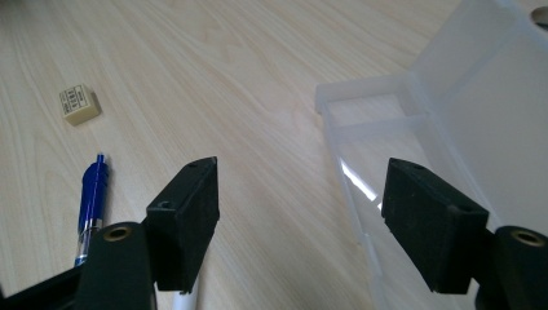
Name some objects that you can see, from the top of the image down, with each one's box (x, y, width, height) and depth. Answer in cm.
beige eraser: [59, 84, 42, 41]; 22.7 cm
blue pen: [75, 154, 34, 112]; 19.3 cm

